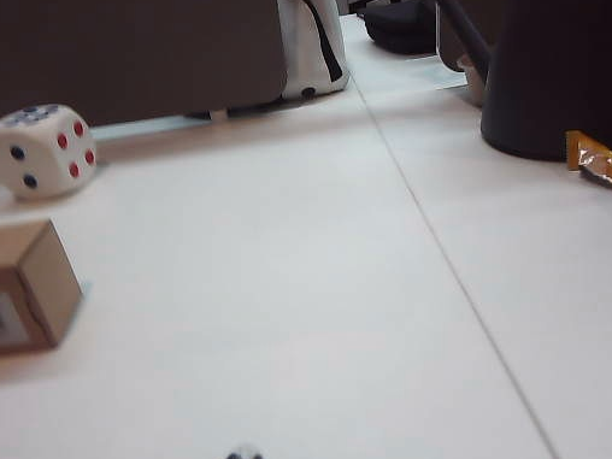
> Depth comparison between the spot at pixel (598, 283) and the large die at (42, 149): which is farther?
The large die at (42, 149).
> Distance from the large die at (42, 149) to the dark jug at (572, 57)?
20 in.
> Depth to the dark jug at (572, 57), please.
19 in.
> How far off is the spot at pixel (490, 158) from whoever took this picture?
21 in.
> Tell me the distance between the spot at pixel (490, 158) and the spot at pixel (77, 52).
20 in.
